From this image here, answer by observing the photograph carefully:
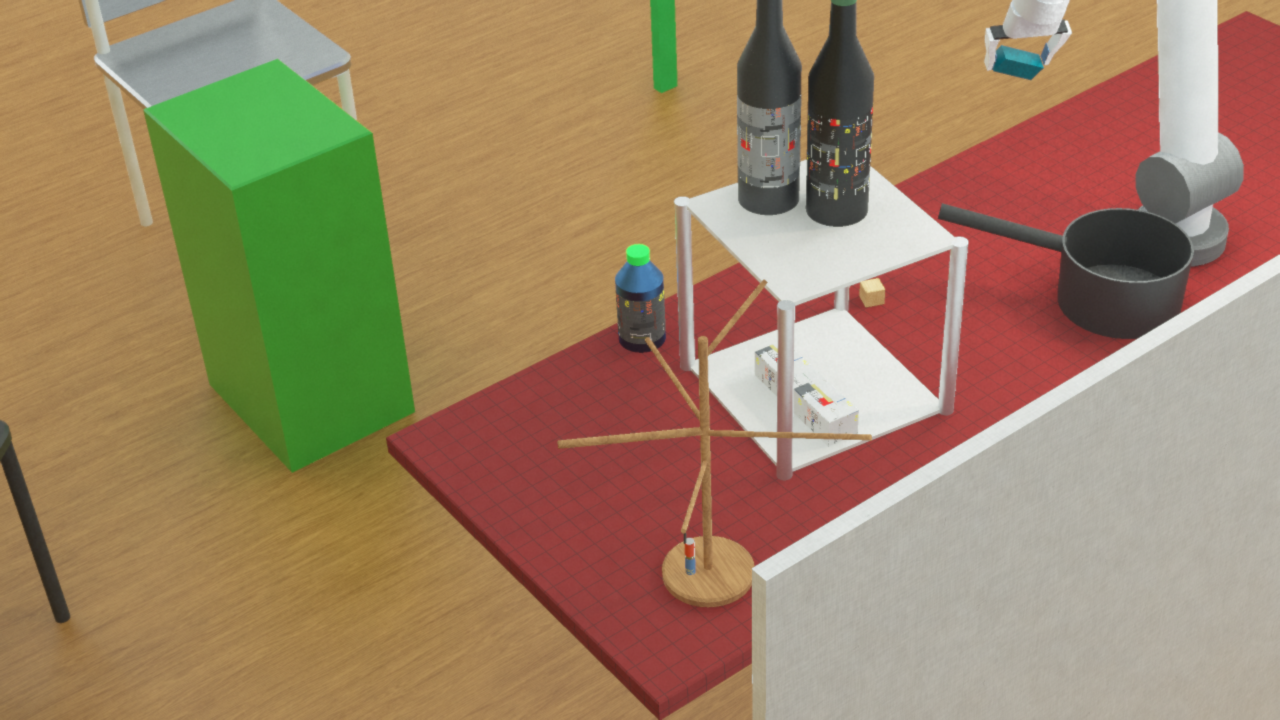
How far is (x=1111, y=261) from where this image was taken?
2.582 m

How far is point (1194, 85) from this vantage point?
2.454 meters

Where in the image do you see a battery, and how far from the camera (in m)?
(690, 556), 1.884 m

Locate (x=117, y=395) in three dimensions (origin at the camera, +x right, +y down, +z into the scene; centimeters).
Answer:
(-109.3, 7.4, 388.8)

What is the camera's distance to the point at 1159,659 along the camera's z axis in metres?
2.305

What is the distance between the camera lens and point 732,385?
2412mm

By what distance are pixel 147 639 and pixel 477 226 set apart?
1365 millimetres

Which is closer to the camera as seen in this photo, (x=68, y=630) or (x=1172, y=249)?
(x=1172, y=249)

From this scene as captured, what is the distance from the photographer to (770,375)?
93.90 inches

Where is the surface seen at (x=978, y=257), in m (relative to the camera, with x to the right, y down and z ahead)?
(0.477, -0.144, 2.617)

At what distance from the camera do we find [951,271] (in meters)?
2.221

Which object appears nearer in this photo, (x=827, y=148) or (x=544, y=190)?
(x=827, y=148)

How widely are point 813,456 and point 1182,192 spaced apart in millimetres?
655

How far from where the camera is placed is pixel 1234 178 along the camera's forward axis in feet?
8.328

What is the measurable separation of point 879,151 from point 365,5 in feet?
5.192

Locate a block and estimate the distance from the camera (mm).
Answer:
(1017, 63), 2742 mm

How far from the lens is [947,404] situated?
7.698 feet

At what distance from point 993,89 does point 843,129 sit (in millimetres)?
2665

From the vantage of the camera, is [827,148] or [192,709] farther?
[192,709]
